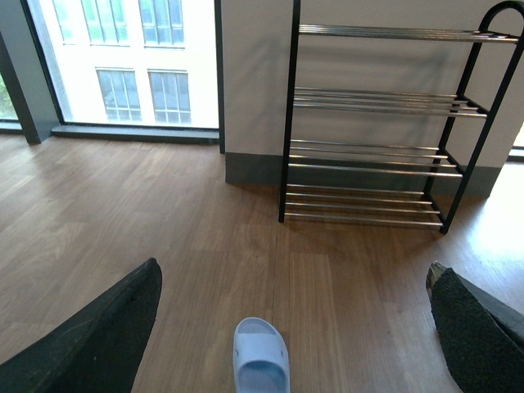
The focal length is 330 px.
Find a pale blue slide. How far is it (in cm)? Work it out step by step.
Pixel: (260, 358)
Opposite edges: (233, 354), (287, 354)
Size in pixels = 287 - 233 = 54 px
True size ≈ 9.5 cm
Distance = focal length · true size / size in pixels = 330 · 9.5 / 54 = 58.1 cm
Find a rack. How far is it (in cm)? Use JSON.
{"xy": [426, 163], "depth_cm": 110.8}
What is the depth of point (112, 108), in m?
1.70
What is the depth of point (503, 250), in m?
0.89
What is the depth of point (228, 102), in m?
1.02
